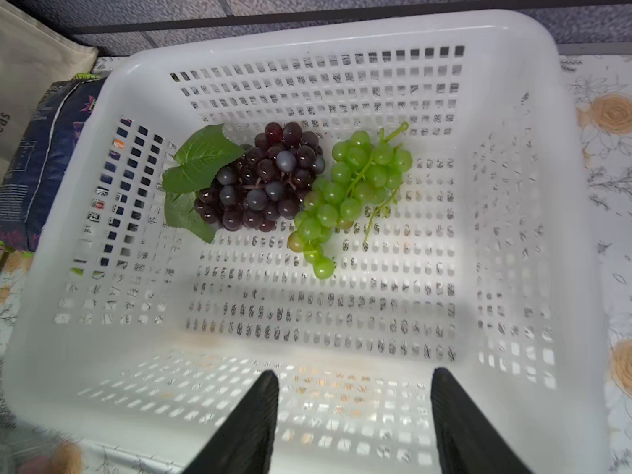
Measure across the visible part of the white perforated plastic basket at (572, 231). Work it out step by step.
Real size ≈ 35.4 cm
Edges: (39, 242), (593, 242)
Size in pixels = 593 - 39 = 554 px
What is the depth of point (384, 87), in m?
0.234
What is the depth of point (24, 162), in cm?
31.8
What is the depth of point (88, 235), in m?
0.222
